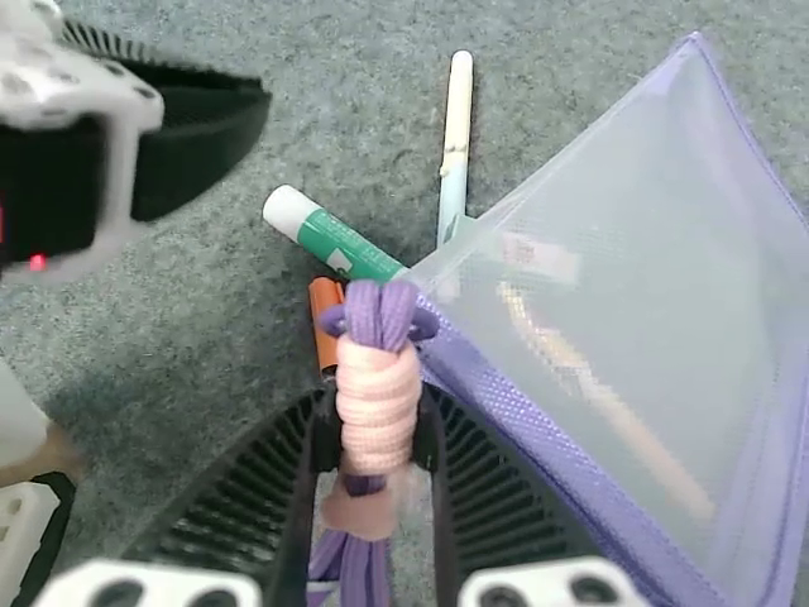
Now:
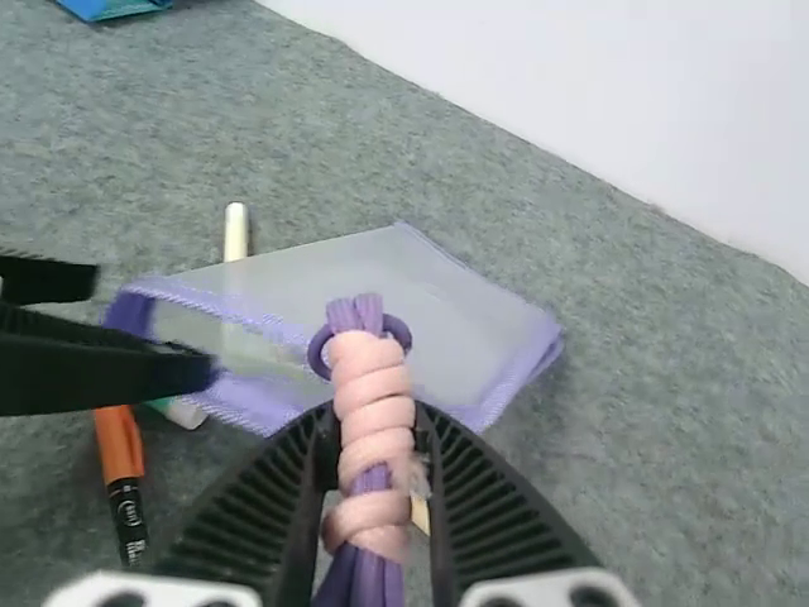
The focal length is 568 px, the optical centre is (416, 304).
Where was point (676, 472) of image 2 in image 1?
out of view
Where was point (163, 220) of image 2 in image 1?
[381, 71]
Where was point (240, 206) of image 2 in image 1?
[465, 56]
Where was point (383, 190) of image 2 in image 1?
[644, 35]
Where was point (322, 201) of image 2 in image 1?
[563, 49]
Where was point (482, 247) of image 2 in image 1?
[773, 120]
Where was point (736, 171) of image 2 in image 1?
out of view
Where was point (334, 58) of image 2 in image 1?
out of view
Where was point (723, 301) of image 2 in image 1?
out of view
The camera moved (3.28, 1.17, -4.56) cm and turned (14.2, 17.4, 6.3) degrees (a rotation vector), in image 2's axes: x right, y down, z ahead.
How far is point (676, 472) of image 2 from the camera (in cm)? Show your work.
Match in image 1: out of view, so can't triangulate
Depth ≈ 31.9 cm
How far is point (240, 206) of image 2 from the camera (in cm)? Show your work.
Match in image 1: (465, 56)
Lens distortion: small
Corrected for the turn = (465, 56) rotated by (-14.2, -17.4, -6.3) degrees = (274, 212)
Parallax in x = 274 - 240 = 34 px
Pixels from centre = 274 - 416 = -142 px
Depth = (focal length × move right - pixels from centre × move ahead) / parallax = (568 × 3.28 - (-142) × (-4.56)) / 34 = (1863.04 - 647.52) / 34 = 1215.52 / 34 = 35.8 cm
